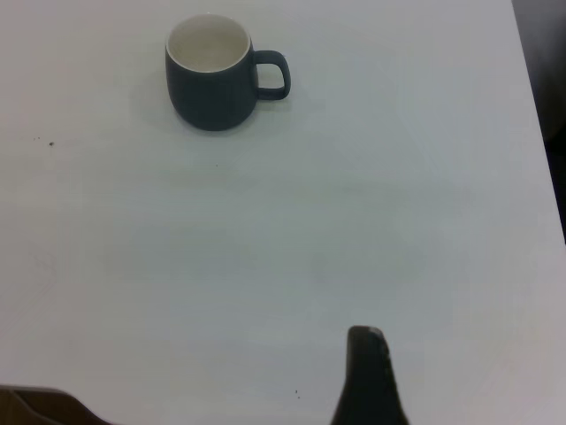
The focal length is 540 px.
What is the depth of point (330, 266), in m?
0.493
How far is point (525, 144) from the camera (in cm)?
56.0
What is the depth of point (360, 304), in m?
0.477
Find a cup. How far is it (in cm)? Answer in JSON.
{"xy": [210, 61], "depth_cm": 53.1}
